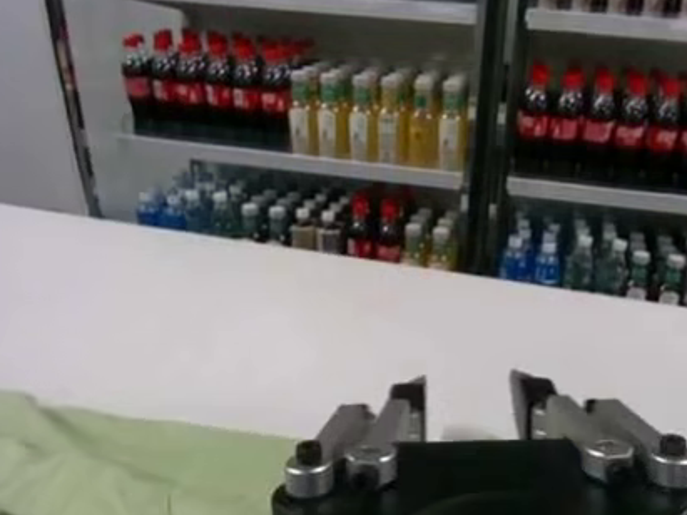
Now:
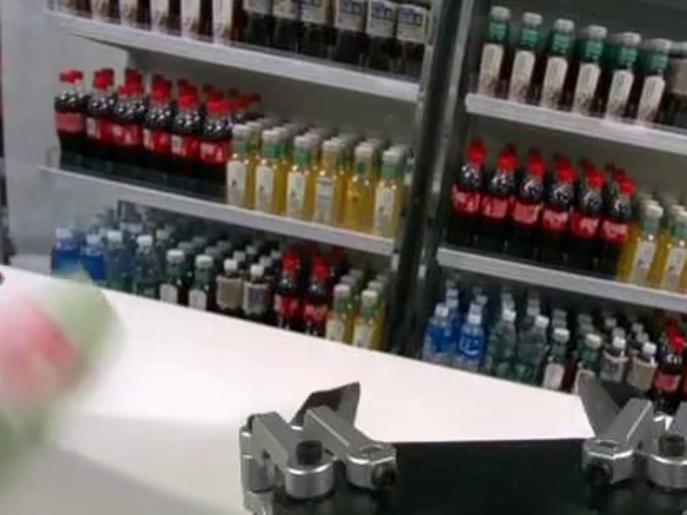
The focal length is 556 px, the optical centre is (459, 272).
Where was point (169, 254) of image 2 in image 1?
[244, 208]
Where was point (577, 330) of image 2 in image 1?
[657, 251]
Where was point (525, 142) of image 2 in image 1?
[591, 57]
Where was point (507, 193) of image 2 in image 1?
[576, 112]
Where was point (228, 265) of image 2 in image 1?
[299, 213]
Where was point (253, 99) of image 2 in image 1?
[306, 44]
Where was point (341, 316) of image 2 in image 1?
[414, 255]
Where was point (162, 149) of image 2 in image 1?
[226, 104]
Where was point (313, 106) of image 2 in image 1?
[366, 43]
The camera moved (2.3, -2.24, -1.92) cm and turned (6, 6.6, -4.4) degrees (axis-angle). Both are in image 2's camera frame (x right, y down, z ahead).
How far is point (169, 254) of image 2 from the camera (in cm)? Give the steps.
Same point in image 1: (244, 208)
Lens distortion: small
With the camera's turn undone = (244, 208) rotated by (-6, -6.6, 4.4) degrees = (172, 245)
Shift in y = 245 - 254 = -9 px, too small to triangulate
Depth: about 136.0 cm
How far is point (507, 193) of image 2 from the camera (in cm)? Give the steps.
Same point in image 1: (576, 112)
Lens distortion: small
With the camera's turn undone = (576, 112) rotated by (-6, -6.6, 4.4) degrees = (518, 182)
Shift in x = 518 - 507 = 11 px
Pixels from centre = 518 - 459 = 59 px
Depth = (focal length * move right - pixels from centre * move ahead) / shift = (556 * 2.3 - 59 * (-1.92)) / 11 = (1278.8 - (-113.28)) / 11 = 1392.08 / 11 = 126.6 cm
